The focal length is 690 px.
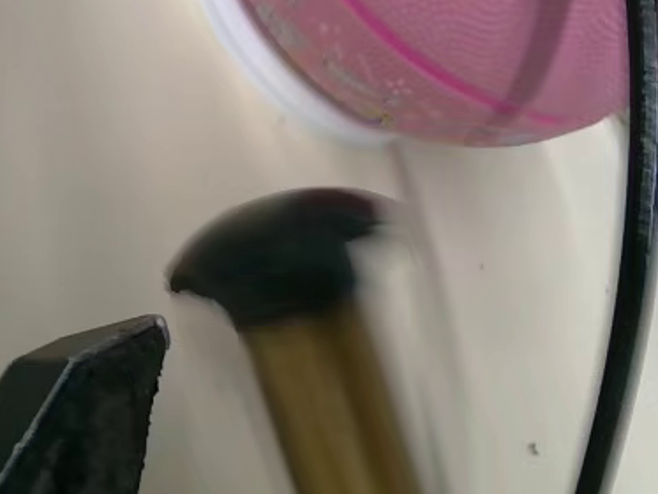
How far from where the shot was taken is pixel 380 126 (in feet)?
0.787

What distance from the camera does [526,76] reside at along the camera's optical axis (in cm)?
19.7

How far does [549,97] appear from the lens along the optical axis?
0.205 metres

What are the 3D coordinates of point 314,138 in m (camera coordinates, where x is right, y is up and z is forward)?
(-0.004, 0.036, 0.235)

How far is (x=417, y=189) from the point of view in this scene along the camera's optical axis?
26.0 centimetres

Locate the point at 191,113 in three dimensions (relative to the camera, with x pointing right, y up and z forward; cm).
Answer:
(-3.9, 3.7, 19.9)

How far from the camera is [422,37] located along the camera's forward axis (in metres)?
0.189

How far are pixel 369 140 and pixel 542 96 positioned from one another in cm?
6.7

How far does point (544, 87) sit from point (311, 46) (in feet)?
0.231

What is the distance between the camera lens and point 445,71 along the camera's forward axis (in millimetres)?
196

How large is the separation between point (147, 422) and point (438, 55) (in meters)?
0.138

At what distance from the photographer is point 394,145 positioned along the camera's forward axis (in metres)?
0.262

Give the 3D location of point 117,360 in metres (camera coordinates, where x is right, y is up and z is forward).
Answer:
(-0.025, -0.013, 0.081)

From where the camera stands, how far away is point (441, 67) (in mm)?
196

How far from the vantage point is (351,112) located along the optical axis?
0.775ft
